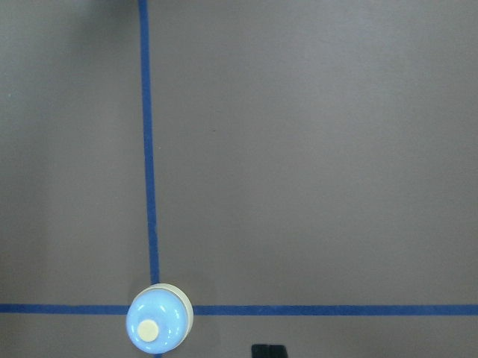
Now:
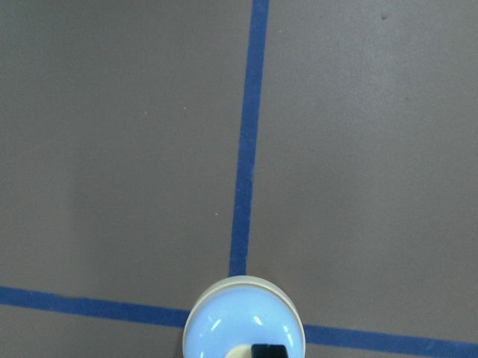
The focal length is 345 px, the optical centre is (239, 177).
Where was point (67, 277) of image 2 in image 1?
[94, 297]
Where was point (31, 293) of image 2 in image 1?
[75, 307]
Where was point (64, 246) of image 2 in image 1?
[90, 279]
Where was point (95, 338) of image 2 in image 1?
[112, 329]
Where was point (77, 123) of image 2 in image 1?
[90, 210]
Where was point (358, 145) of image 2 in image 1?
[245, 205]
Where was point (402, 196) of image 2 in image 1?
[273, 233]
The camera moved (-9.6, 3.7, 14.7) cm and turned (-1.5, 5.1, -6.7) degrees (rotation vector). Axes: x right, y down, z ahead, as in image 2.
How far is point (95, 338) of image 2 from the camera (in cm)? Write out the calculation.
Same point in image 1: (112, 329)
Lens distortion: small
Corrected for the turn = (112, 329) rotated by (1.5, -5.1, 6.7) degrees = (60, 306)
Parallax in x = 60 - 95 = -35 px
Pixels from centre = 60 - 239 = -179 px
Depth = (focal length · move right - pixels from centre · move ahead) / parallax = (345 · (-9.6) - (-179) · 14.7) / (-35) = (-3312 - (-2631.3)) / (-35) = -680.7 / (-35) = 19.4 cm
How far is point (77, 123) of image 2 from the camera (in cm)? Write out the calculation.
Same point in image 1: (90, 210)
Lens distortion: small
Corrected for the turn = (90, 210) rotated by (1.5, -5.1, 6.7) degrees = (50, 182)
Parallax in y = 182 - 123 = 59 px
Pixels from centre = 182 - 177 = 5 px
Depth = (focal length · move down - pixels from centre · move ahead) / parallax = (345 · 3.7 - 5 · 14.7) / 59 = (1276.5 - 73.5) / 59 = 1203 / 59 = 20.4 cm
